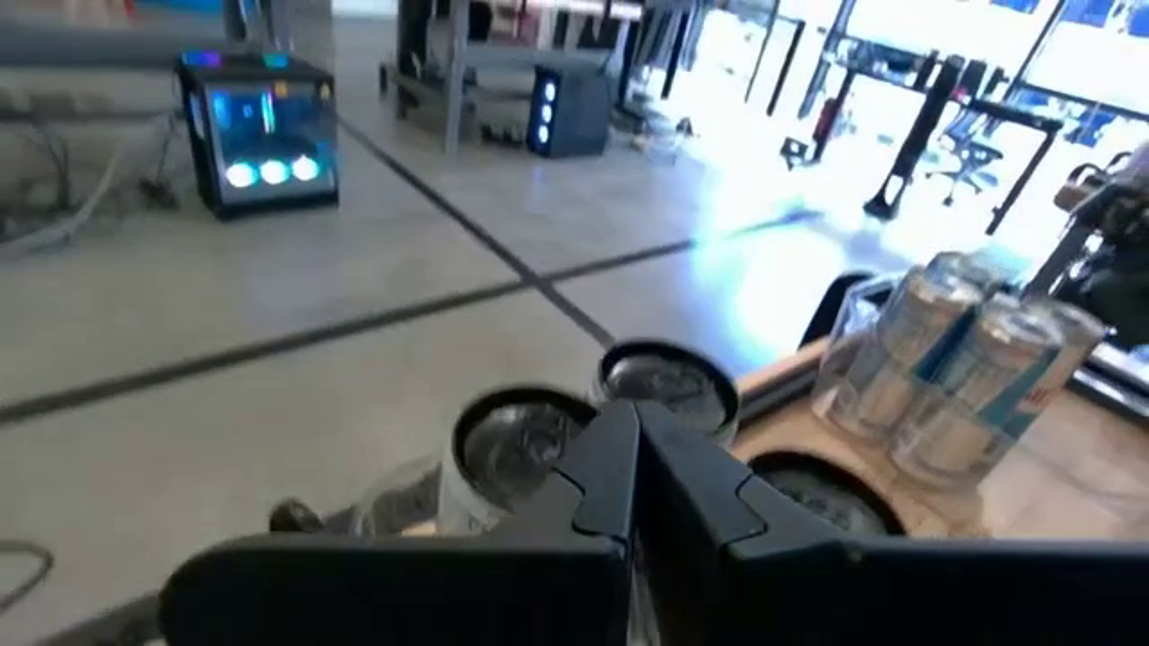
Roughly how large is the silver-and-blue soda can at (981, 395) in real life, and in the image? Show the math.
Actual size ≈ 14.5 cm
Edges: (923, 482), (1039, 311)
Apparent size = √((1039 − 923)² + (482 − 311)²) = 207 px
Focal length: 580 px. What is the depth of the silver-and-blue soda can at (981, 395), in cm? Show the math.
Distance = focal length × actual size ÷ apparent size = 580 × 14.5 ÷ 207 = 40.6 cm
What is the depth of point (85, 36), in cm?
186.6
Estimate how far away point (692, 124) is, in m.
4.44
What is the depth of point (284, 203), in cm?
228.5
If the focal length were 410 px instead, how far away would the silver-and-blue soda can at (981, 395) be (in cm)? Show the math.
Distance = focal length × actual size ÷ apparent size = 410 × 14.5 ÷ 207 = 28.7 cm
